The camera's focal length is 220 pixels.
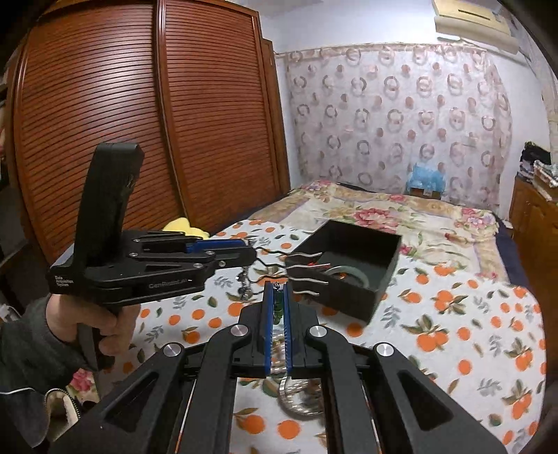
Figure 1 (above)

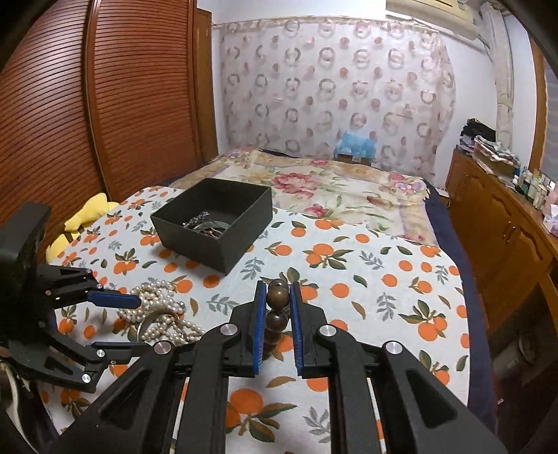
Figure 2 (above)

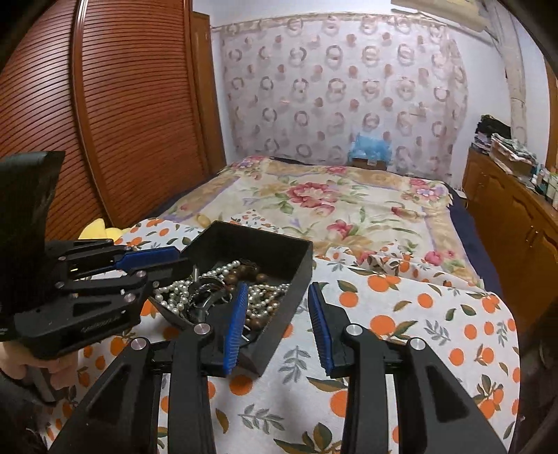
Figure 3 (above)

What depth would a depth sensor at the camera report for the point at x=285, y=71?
1533 millimeters.

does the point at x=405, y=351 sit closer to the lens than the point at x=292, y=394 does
Yes.

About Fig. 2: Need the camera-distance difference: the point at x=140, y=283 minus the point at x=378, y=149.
-1510 millimeters.

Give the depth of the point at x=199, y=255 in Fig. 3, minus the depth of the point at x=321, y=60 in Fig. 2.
-1198 millimeters.

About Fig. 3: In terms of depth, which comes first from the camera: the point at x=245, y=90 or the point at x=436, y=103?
The point at x=436, y=103.

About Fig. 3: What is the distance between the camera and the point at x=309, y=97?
1632 millimeters.

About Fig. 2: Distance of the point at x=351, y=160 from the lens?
1703 millimeters.

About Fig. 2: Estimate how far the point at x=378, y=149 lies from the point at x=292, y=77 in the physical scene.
1067 millimeters.

